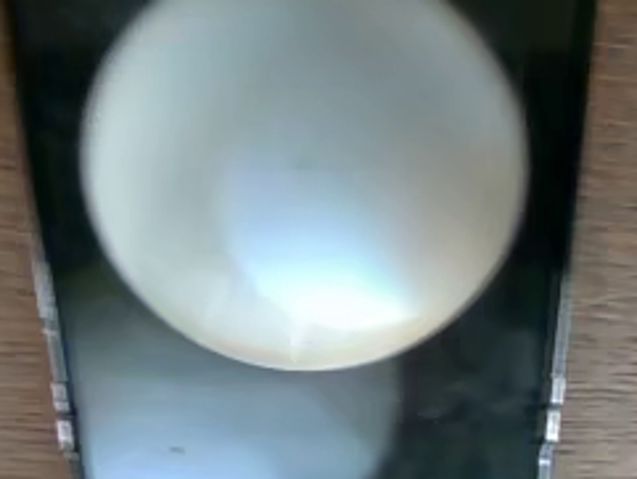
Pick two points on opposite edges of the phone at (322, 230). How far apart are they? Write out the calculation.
Physical size ≈ 7.2 cm
Endpoints: (38, 230), (569, 230)
Size in pixels = 569 - 38 = 531 px
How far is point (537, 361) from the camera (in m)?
0.123
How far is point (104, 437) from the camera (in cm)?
12.6
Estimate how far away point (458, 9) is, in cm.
10.5
